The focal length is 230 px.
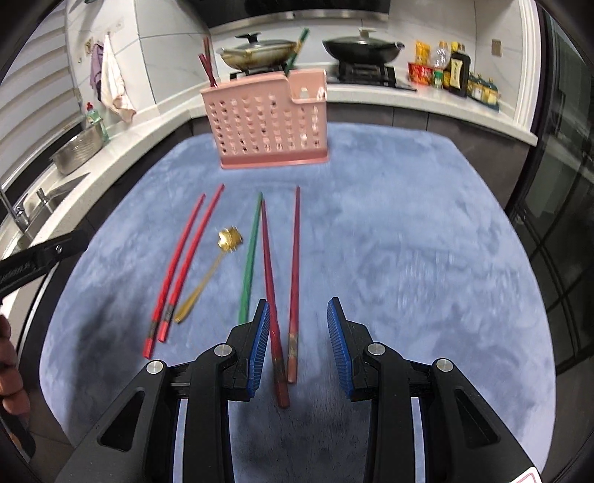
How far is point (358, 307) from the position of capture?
0.191 metres

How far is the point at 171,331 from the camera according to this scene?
18.8 centimetres

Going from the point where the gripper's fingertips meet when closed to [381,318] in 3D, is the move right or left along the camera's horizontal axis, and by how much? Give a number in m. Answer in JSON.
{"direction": "right", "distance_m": 0.070}

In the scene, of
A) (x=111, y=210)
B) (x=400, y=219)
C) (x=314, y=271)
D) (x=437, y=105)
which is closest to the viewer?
(x=314, y=271)

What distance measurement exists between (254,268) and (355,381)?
6.94 inches

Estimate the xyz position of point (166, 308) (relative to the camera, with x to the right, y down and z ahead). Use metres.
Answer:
(-0.137, 0.060, 0.204)

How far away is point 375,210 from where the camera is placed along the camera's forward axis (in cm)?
26.8

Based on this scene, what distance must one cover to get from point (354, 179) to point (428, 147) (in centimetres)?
22.3

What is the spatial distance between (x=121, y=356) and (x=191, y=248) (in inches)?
6.01

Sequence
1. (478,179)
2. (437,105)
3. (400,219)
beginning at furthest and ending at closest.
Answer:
(437,105), (478,179), (400,219)

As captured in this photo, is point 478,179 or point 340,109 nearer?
point 478,179

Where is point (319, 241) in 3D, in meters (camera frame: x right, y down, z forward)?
(0.022, -0.009, 0.244)

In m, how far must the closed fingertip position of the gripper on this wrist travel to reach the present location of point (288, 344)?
0.061

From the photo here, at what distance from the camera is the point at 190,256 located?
0.798ft

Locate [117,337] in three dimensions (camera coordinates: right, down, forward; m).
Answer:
(-0.201, 0.096, 0.182)

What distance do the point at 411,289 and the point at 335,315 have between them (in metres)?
0.127

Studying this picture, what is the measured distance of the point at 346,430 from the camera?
0.126 m

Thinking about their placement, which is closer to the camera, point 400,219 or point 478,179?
point 400,219

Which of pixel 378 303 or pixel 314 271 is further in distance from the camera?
pixel 314 271

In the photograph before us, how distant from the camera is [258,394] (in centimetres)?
15.1

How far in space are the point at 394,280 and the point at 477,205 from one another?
0.208 metres

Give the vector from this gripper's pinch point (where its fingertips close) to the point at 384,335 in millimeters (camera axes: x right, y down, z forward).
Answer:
(69, 34, 42)

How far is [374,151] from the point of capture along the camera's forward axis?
369 millimetres

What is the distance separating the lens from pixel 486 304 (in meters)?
0.170

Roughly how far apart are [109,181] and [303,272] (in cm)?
50.3

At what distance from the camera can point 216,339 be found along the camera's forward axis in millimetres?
183

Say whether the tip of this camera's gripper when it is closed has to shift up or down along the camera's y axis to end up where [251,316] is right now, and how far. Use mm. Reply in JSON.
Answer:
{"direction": "down", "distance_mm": 22}
